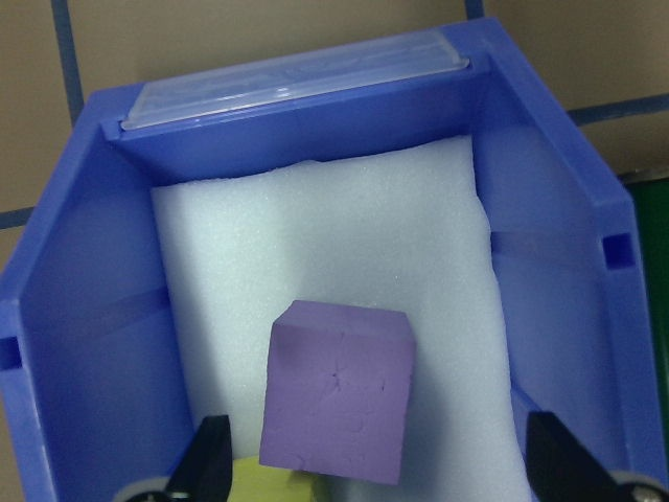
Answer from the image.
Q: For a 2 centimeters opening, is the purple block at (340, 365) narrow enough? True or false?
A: false
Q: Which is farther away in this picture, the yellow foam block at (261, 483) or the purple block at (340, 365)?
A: the yellow foam block
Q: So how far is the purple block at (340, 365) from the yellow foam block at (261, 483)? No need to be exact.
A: 0.08 meters
